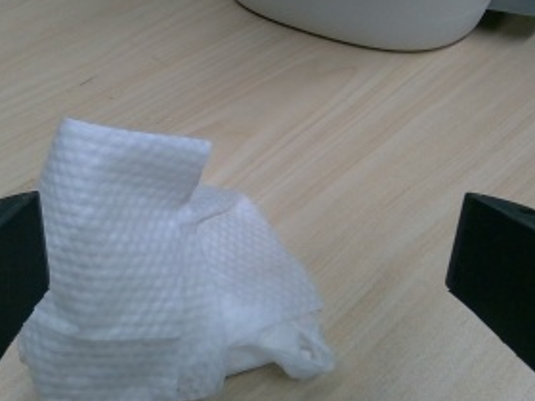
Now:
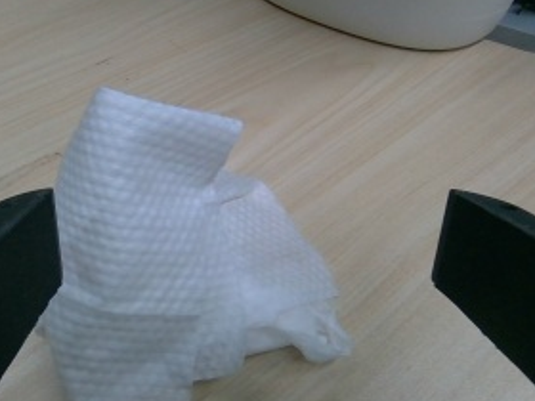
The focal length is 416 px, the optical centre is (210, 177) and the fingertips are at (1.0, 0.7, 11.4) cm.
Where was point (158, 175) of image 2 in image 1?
[129, 201]
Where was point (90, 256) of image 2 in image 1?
[65, 285]
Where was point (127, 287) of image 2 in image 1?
[103, 313]
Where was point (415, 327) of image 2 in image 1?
[401, 337]
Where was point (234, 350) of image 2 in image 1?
[215, 370]
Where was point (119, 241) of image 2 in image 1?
[92, 269]
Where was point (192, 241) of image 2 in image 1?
[168, 263]
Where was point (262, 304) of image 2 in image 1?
[243, 322]
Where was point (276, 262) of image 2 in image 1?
[258, 278]
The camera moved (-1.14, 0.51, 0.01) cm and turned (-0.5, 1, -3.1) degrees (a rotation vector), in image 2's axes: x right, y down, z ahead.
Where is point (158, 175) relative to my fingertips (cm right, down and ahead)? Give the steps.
Same point in image 1: (129, 201)
Lens distortion: small
With the camera's turn undone = (129, 201) rotated by (0.5, -1, 3.1) degrees = (120, 193)
Disparity in x = 120 - 158 = -38 px
Pixels from centre = 120 - 210 = -90 px
Depth = (focal length × move right - pixels from centre × move ahead) / disparity = (416 × (-1.14) - (-90) × 0.01) / (-38) = (-474.24 - (-0.9)) / (-38) = -473.34 / (-38) = 12.5 cm
Right of the camera = (x - centre x) × depth / focal length = (158 - 210) × 12.5 / 416 = -1.6 cm
Down from the camera = (y - centre y) × depth / focal length = (175 - 177) × 12.5 / 416 = -0.1 cm
Offset = (right, down, depth) - fingertips = (-1.6, -0.1, 12.5) - (1.0, 0.7, 11.4) = (-2.6, -0.8, 1.1) cm
Would closing now pinch that exact spot? maybe
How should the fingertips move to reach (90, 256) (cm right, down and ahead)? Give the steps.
Same point in image 1: (65, 285)
Lens distortion: small
With the camera's turn undone = (65, 285) rotated by (0.5, -1, 3.1) degrees = (52, 274)
Disparity in x = 52 - 90 = -38 px
Pixels from centre = 52 - 210 = -158 px
Depth = (focal length × move right - pixels from centre × move ahead) / disparity = (416 × (-1.14) - (-158) × 0.01) / (-38) = (-474.24 - (-1.58)) / (-38) = -472.66 / (-38) = 12.4 cm
Right of the camera = (x - centre x) × depth / focal length = (90 - 210) × 12.4 / 416 = -3.6 cm
Down from the camera = (y - centre y) × depth / focal length = (256 - 177) × 12.4 / 416 = 2.4 cm
Offset = (right, down, depth) - fingertips = (-3.6, 2.4, 12.4) - (1.0, 0.7, 11.4) = (-4.6, 1.7, 1.0) cm
Would closing now pinch that exact spot? no
